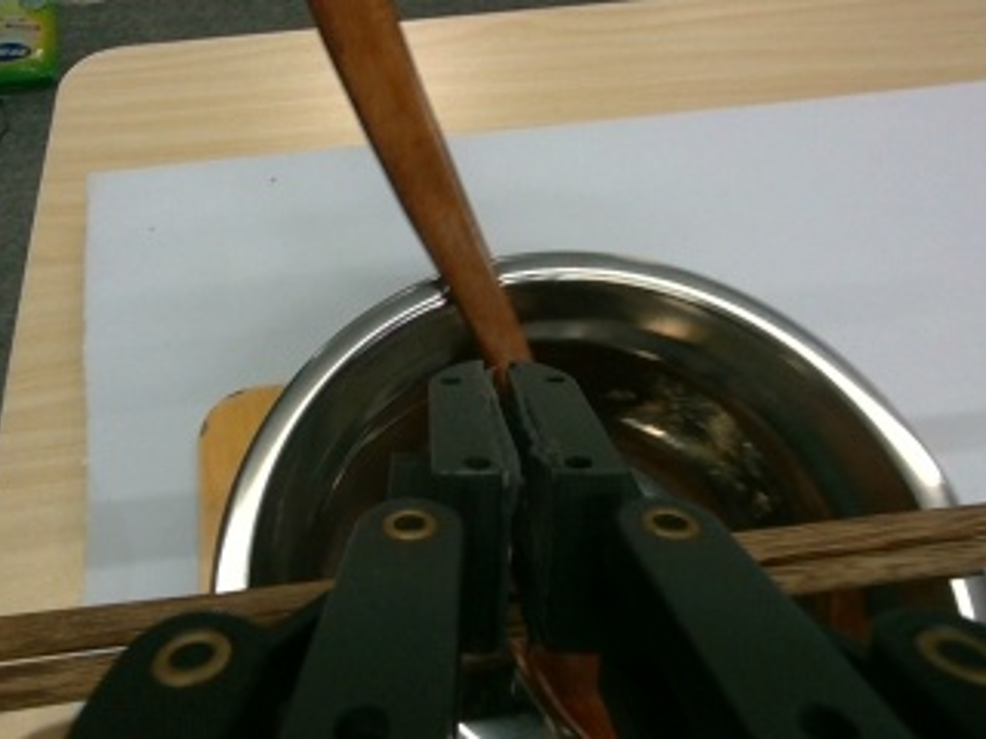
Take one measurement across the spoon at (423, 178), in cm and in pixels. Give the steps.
True size ≈ 1.2 cm
Endpoints: (395, 191), (454, 166)
Size in pixels = √((454 − 395)² + (191 − 166)²) = 64 px
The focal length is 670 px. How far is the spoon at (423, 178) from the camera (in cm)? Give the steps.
Distance = focal length × true size ÷ size in pixels = 670 × 1.2 ÷ 64 = 12.6 cm
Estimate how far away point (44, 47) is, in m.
1.22
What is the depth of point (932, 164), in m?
0.23
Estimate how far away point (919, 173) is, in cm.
22.8
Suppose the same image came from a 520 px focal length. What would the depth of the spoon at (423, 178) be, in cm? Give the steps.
Distance = focal length × true size ÷ size in pixels = 520 × 1.2 ÷ 64 = 9.8 cm
